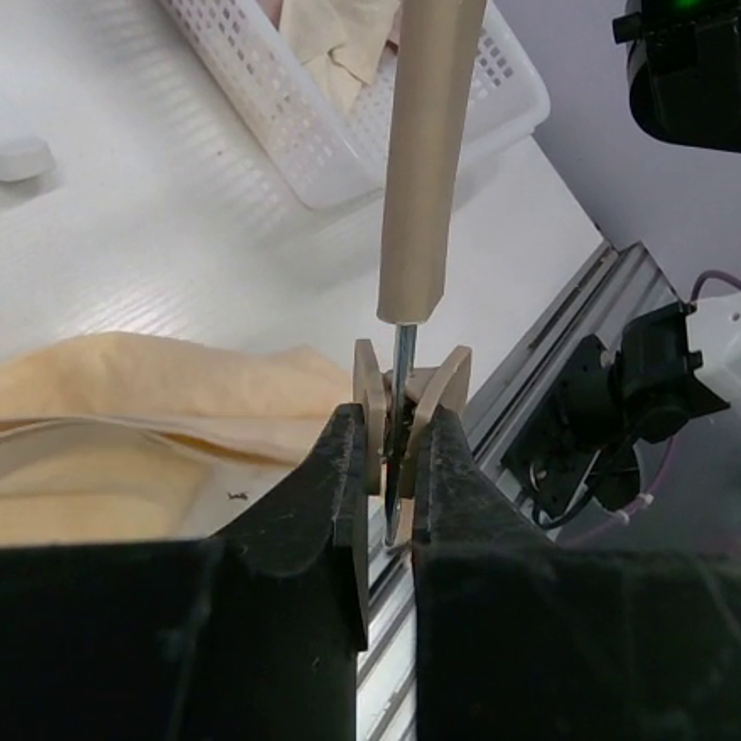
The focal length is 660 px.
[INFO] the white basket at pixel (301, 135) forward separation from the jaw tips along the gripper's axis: 29.7 cm
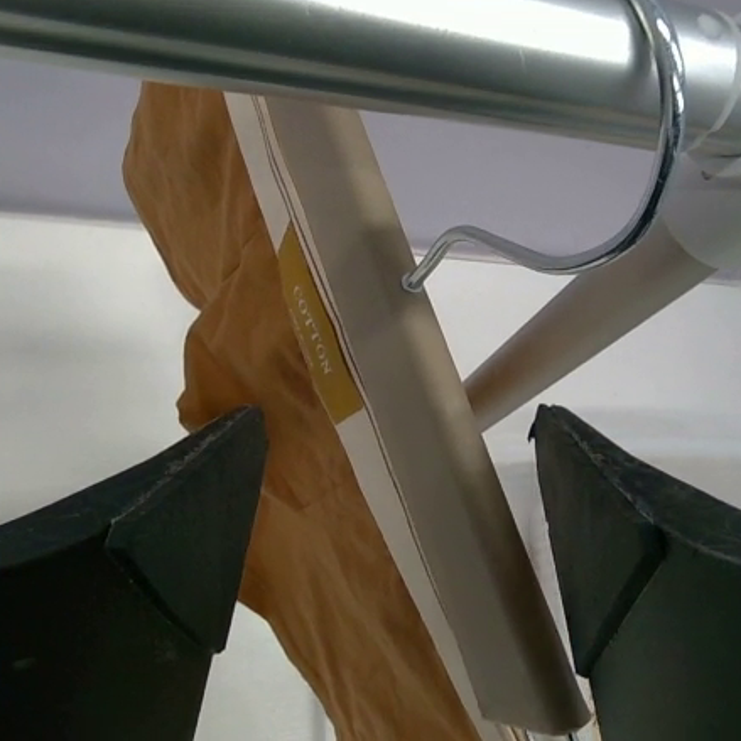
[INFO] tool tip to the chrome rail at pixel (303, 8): 9.8 cm
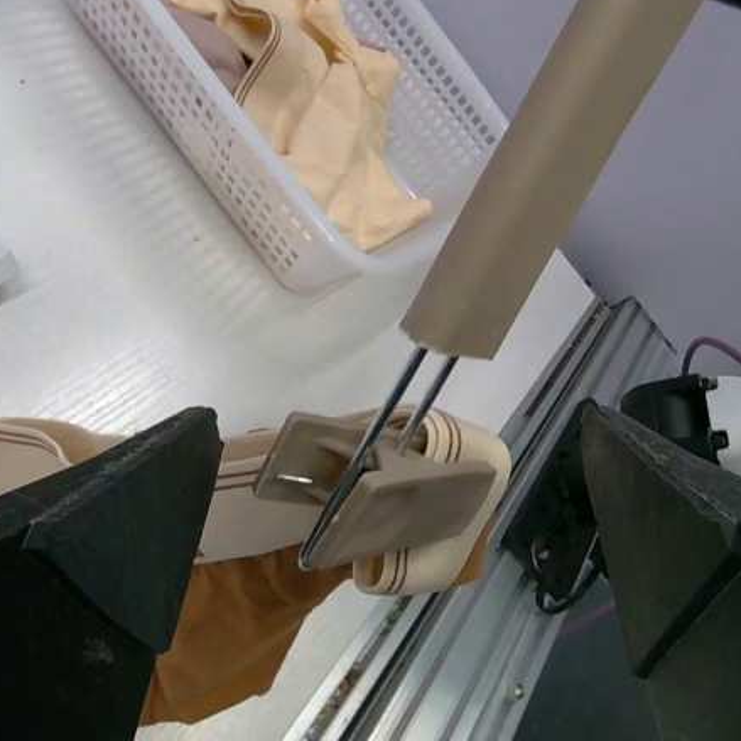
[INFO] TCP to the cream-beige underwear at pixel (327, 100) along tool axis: 38.3 cm
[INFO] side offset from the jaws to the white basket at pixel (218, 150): 12.4 cm to the left
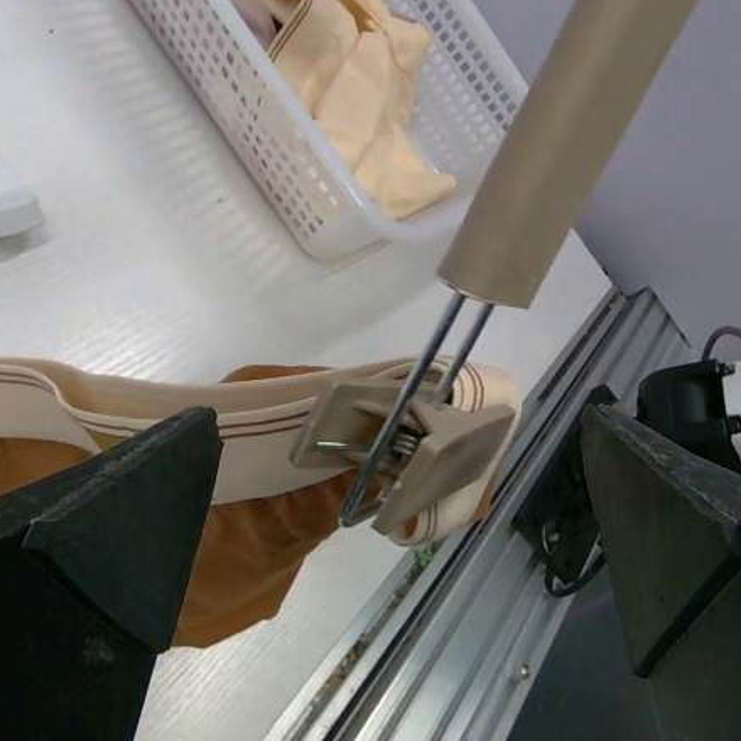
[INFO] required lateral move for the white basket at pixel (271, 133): left
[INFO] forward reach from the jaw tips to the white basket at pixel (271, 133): 27.6 cm
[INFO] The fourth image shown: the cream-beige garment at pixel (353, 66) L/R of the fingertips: left
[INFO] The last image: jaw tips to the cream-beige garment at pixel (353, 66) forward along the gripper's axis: 39.5 cm
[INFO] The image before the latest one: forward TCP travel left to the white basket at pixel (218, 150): 27.7 cm
